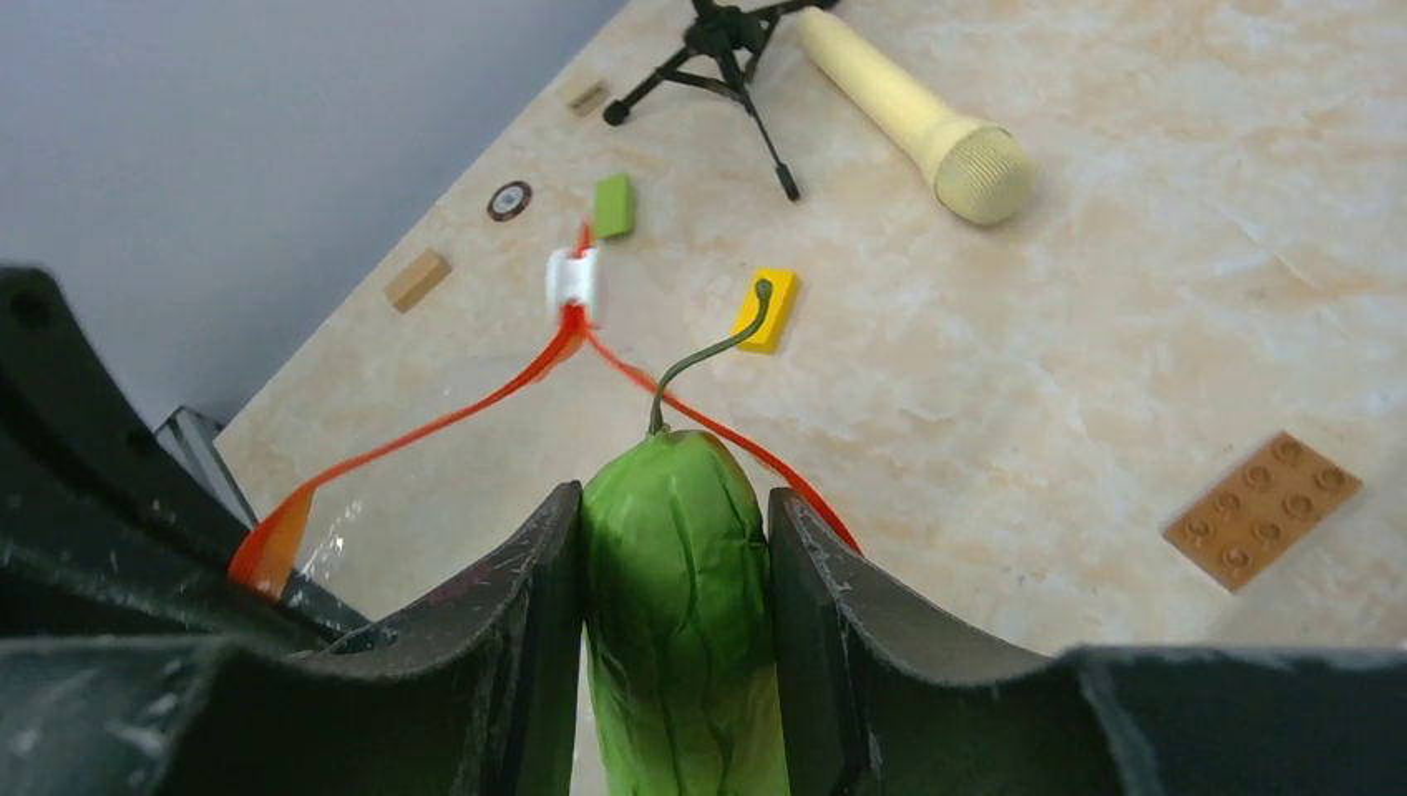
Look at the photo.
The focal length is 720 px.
(1) Can you tell me whether the green leafy toy vegetable near (681, 662) or the yellow block near (764, 340) is closer to the camera?
Solution: green leafy toy vegetable
(2) wondering how long the brown block near (1268, 504) is
Measure in millimeters. Leave out the unit.
Solution: 65
